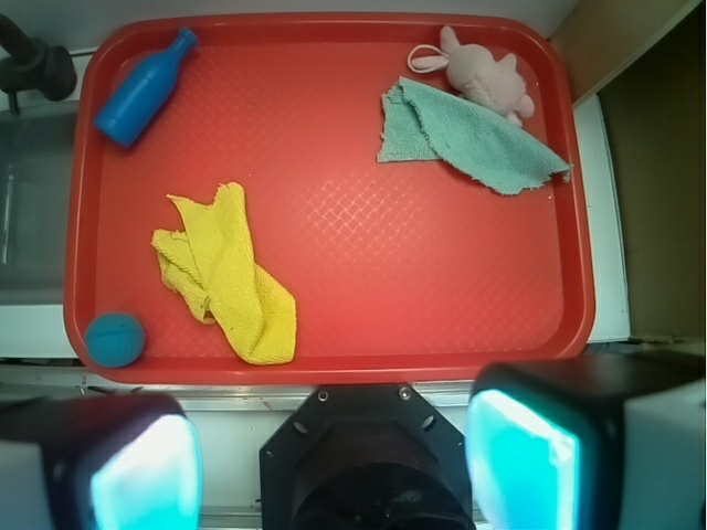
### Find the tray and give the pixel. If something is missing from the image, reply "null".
x=365, y=276

